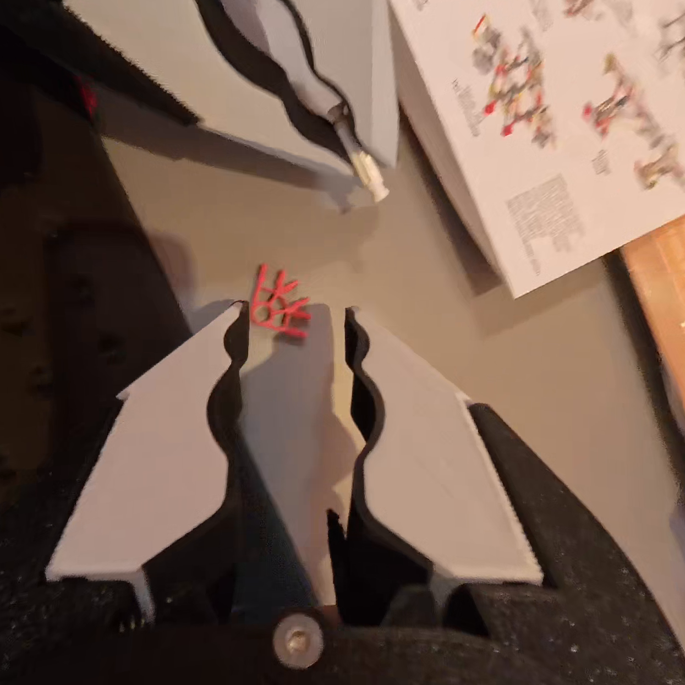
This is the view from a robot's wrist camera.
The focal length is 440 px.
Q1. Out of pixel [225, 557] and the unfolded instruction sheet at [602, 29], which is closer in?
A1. Going with pixel [225, 557].

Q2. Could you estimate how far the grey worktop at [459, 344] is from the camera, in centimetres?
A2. Close to 19.3 centimetres.

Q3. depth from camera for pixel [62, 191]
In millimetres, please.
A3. Its depth is about 141 millimetres.

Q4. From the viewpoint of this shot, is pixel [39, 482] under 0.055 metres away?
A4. no

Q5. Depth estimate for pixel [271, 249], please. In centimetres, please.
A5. Somewhere near 17.5 centimetres.

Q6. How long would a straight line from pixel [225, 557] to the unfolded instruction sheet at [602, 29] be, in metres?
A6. That's roughly 0.225 metres.

